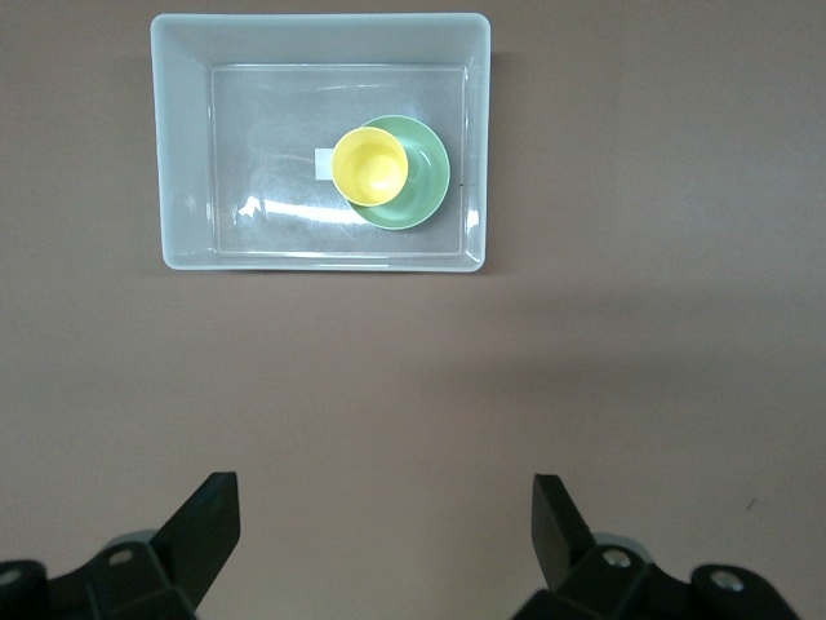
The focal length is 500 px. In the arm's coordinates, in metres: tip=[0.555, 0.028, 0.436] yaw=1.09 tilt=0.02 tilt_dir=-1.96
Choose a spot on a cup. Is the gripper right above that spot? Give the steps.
Cup: at (369, 165)
Going straight down, the gripper lands at: (416, 334)
Error right in the picture ≈ -0.043 m
Error up in the picture ≈ 0.186 m
Picture right, in the arm's axes = (cos(yaw), sin(yaw)) = (cos(1.09), sin(1.09)) = (0.462, 0.887)
Picture up, in the arm's axes = (-sin(yaw), cos(yaw)) = (-0.887, 0.462)
Move = error right * picture right + error up * picture up = -0.043 * (0.462, 0.887) + 0.186 * (-0.887, 0.462) = (-0.185, 0.048) m
New position = tip + move = (0.555, 0.028) + (-0.185, 0.048) = (0.370, 0.076) m
Length of the move = sqrt((-0.185)^2 + 0.048^2) = 0.191 m
Lined up (within 0.02 m)? 0.191 >= 0.02, so no
